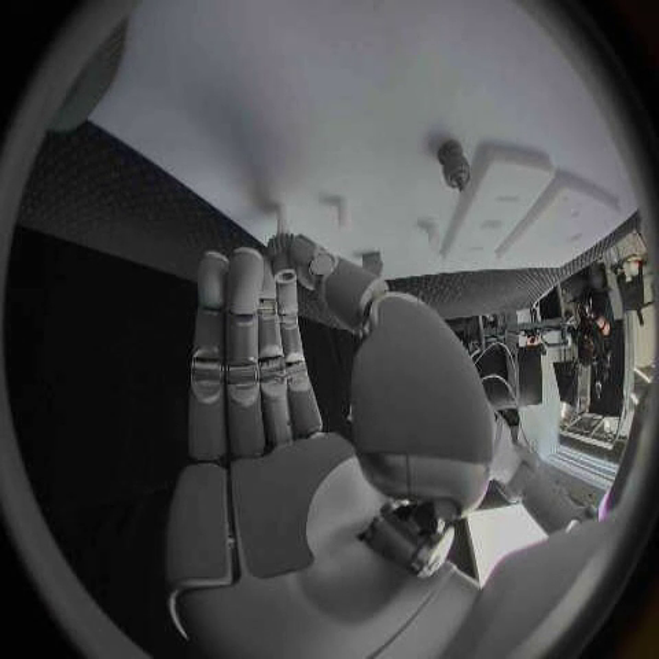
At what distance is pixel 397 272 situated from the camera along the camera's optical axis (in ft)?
0.705

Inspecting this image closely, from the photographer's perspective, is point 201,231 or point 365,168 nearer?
point 365,168

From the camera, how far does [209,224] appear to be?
0.118 meters

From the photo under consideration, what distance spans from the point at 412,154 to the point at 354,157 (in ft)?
0.099

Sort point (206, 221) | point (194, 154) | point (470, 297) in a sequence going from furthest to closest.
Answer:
point (470, 297)
point (206, 221)
point (194, 154)

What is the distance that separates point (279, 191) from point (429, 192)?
3.69 inches

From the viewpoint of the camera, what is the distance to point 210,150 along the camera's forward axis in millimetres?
64

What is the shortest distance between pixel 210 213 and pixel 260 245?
0.051 metres

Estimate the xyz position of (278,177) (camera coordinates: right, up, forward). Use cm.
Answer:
(-2.6, 6.8, 8.9)

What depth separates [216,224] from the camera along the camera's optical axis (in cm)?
11.9

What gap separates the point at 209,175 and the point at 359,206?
9.4 centimetres

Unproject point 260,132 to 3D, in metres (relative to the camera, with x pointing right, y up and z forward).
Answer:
(-0.029, 0.071, 0.062)

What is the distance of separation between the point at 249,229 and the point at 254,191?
38mm

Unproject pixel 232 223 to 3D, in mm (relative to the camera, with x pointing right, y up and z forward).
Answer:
(-69, 64, 121)

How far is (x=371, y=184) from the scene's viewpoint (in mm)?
95

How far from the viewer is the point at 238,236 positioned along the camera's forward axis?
139mm

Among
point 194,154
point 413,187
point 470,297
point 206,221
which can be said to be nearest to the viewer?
point 194,154

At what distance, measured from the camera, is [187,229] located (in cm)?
11.7

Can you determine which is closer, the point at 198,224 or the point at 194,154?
the point at 194,154

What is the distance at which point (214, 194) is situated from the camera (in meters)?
0.091

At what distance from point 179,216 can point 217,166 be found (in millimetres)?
56

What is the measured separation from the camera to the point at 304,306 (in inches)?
14.34
